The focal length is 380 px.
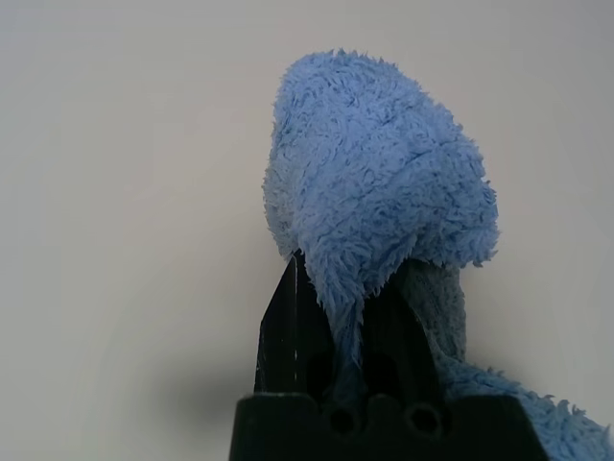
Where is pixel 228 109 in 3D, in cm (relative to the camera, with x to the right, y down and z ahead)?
(-2.9, -4.7, 14.8)

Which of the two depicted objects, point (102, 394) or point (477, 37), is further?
point (477, 37)

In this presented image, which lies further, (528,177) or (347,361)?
(528,177)

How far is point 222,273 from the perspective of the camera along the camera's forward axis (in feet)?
0.415

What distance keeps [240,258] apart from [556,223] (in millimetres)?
124

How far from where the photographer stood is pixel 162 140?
141 millimetres

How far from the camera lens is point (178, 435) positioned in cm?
11.1

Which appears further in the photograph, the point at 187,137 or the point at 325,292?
the point at 187,137

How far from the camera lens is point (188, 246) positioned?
0.421ft

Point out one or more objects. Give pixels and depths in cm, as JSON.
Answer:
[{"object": "light-blue terry rag", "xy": [380, 192], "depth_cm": 8.6}]

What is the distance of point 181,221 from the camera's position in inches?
5.14

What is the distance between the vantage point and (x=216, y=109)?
0.483 ft

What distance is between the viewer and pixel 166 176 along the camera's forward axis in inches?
5.34

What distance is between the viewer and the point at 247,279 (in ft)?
0.416

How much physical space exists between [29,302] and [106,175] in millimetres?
48

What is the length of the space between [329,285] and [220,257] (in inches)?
2.12

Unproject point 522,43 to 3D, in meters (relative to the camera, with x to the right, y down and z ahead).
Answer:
(0.105, -0.089, 0.178)

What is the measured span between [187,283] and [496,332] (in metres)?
0.107
